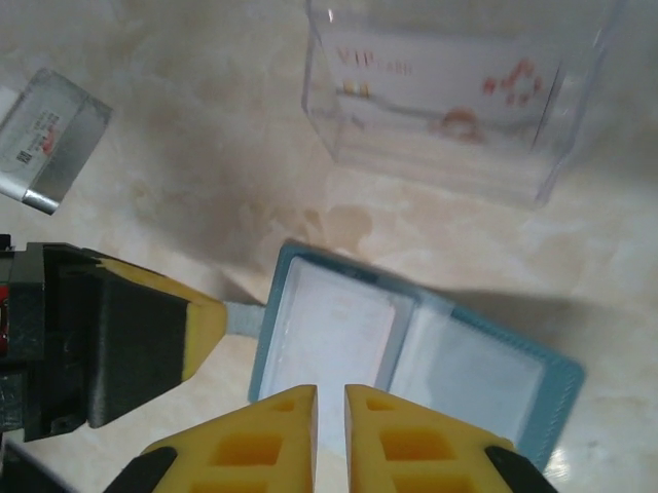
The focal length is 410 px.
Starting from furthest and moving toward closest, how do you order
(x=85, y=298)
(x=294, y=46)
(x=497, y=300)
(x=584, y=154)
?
(x=294, y=46)
(x=497, y=300)
(x=584, y=154)
(x=85, y=298)

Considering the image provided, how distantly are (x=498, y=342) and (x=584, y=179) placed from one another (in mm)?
78

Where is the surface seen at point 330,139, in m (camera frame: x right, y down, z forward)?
(0.001, -0.059, 0.213)

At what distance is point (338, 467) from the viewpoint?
9.17 inches

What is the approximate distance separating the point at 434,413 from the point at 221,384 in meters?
0.214

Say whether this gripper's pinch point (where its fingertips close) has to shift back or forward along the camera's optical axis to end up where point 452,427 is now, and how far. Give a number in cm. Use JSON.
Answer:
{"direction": "back", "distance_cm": 2.4}

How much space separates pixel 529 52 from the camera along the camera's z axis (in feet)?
0.418

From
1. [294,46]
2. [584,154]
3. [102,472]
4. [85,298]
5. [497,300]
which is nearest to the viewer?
[85,298]

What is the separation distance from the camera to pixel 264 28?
222 mm

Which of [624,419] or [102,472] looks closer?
[624,419]

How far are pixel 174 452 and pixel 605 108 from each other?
193 millimetres

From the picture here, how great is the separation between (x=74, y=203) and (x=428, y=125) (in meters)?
0.264

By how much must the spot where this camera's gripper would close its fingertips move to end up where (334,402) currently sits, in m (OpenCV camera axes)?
(0.002, 0.045, 0.121)

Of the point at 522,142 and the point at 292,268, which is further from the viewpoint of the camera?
the point at 292,268

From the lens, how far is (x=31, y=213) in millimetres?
321

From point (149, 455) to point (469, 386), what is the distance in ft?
0.488

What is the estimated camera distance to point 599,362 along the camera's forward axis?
0.574ft

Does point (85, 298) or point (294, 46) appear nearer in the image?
point (85, 298)

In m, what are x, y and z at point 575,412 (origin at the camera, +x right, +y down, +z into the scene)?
(0.111, 0.073, 0.181)

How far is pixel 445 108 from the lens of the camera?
0.163 m

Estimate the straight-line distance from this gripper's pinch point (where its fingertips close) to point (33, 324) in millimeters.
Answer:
92

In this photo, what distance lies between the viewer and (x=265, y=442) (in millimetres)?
71

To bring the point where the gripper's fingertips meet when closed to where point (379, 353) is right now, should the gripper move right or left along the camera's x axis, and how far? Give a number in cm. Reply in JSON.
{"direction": "right", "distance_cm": 2.5}

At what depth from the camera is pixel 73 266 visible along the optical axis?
0.514 ft

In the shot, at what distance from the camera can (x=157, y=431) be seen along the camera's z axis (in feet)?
0.950

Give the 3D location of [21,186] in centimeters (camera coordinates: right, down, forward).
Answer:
(-9.6, -2.0, 12.5)

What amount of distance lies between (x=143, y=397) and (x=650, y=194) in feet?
0.723
